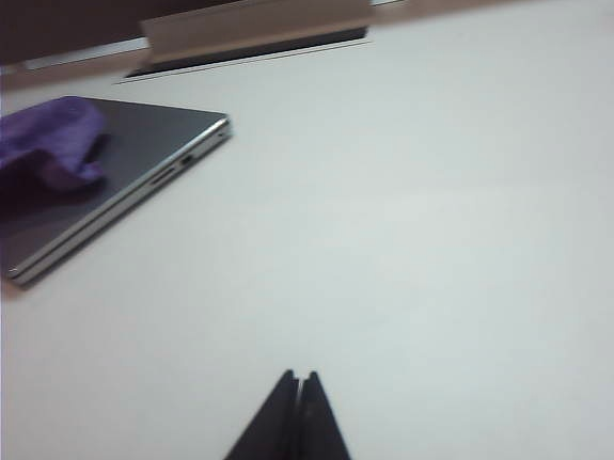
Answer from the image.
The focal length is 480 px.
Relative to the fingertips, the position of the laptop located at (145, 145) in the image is higher.
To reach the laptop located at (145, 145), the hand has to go left.
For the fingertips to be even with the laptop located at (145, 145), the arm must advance 14.2 inches.
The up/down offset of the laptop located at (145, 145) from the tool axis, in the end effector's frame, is 4.6 inches down.
